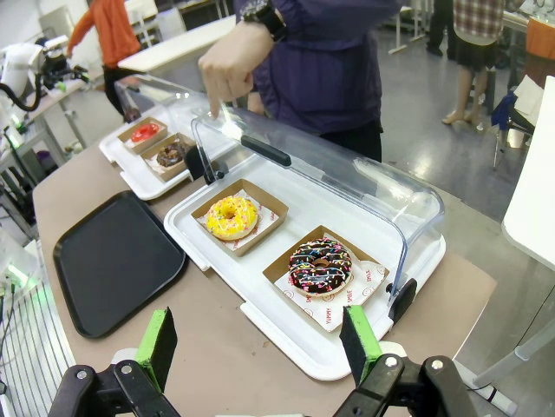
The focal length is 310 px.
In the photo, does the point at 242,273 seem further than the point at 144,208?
No

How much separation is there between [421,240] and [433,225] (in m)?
0.02

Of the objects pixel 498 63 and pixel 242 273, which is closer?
pixel 242 273

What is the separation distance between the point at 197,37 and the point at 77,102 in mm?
1860

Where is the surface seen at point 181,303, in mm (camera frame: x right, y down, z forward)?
(-158, 145, 486)

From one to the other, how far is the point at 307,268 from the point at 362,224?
150 mm

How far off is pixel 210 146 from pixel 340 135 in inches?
14.22

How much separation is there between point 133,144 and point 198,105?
39.2 cm

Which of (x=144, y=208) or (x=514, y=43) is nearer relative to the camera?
(x=144, y=208)

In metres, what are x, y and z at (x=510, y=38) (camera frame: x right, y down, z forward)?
(1.787, -1.355, 1.648)

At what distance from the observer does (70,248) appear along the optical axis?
62.5cm

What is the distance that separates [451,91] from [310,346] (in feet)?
9.98

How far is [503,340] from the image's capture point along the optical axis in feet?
3.37

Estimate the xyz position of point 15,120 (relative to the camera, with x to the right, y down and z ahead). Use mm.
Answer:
(-1622, -584, 1380)

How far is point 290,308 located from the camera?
44.4 cm

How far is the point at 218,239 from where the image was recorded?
547mm

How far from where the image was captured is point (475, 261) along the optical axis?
1323 millimetres

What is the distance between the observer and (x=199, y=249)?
1.798 ft

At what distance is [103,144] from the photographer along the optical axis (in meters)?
0.91

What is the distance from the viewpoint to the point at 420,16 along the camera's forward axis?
3.38m

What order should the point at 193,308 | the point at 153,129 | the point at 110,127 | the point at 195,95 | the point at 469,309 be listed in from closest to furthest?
the point at 469,309
the point at 193,308
the point at 195,95
the point at 153,129
the point at 110,127

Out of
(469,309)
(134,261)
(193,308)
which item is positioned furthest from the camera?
(134,261)

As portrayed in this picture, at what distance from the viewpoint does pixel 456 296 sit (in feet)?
1.35
